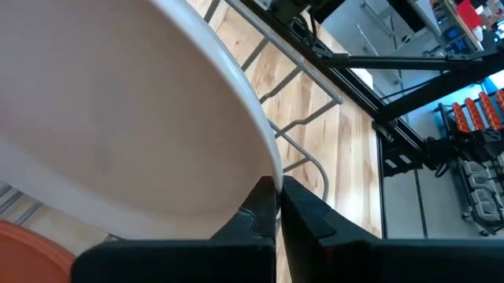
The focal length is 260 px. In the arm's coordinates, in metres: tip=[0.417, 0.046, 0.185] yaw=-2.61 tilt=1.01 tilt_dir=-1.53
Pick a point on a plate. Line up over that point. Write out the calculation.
Plate: pixel (138, 145)
Spot straight below the gripper: (219, 210)
Offset right in the image ≈ -0.048 m
Offset up in the image ≈ 0.031 m
Image right, in the arm's axes = (cos(yaw), sin(yaw)) = (cos(-2.61), sin(-2.61)) = (-0.862, -0.507)
Image up, in the arm's axes = (-sin(yaw), cos(yaw)) = (0.507, -0.862)
Move = offset right · image right + offset up · image up = -0.048 · (-0.862, -0.507) + 0.031 · (0.507, -0.862) = (0.057, -0.002) m
New position = tip + move = (0.417, 0.046) + (0.057, -0.002) = (0.474, 0.044) m
Distance to move = √(0.057² + (-0.002)²) = 0.057 m
Already lined up (within 0.02 m)? 0.057 ≥ 0.02, so no
